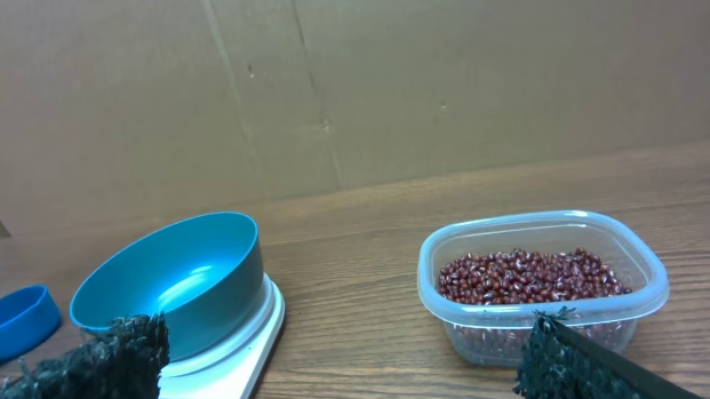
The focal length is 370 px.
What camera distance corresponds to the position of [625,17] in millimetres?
483

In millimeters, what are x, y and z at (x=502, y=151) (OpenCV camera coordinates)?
(232, -76, 586)

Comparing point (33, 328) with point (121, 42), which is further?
point (121, 42)

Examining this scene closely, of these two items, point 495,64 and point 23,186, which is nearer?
point 495,64

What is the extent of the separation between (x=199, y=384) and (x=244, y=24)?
1.622 ft

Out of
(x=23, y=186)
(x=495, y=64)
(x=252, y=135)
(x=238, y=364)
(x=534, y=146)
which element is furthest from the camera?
(x=23, y=186)

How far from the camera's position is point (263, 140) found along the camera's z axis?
64.0 cm

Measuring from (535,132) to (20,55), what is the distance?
0.877 m

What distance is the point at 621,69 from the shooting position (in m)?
0.510

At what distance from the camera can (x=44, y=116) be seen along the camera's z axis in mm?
685

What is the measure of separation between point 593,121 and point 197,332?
0.583 meters

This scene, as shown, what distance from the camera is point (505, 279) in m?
0.291

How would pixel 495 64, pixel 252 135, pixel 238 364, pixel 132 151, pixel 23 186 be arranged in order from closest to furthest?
pixel 238 364
pixel 495 64
pixel 252 135
pixel 132 151
pixel 23 186

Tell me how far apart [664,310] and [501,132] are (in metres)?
0.340

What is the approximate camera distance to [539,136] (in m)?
0.567

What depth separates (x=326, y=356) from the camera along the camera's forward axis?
0.329 m

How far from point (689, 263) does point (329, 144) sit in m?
0.474

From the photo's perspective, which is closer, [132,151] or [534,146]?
[534,146]

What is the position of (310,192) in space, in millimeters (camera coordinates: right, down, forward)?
(-81, -13, 673)

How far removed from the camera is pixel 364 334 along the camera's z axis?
0.341 metres

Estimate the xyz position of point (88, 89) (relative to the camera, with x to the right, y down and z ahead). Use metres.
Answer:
(-0.473, -0.195, 0.647)

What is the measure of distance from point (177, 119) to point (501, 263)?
0.582m

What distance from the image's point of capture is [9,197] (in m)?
0.789
